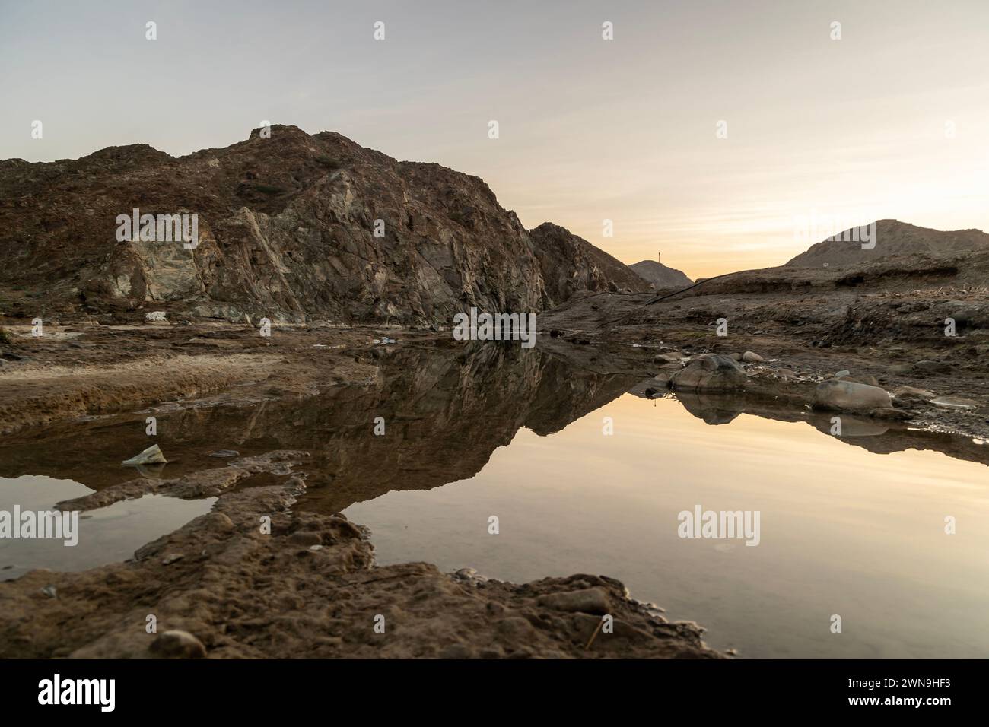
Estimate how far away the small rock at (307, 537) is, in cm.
649.2
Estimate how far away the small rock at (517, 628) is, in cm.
444.9
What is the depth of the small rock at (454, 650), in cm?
410.2
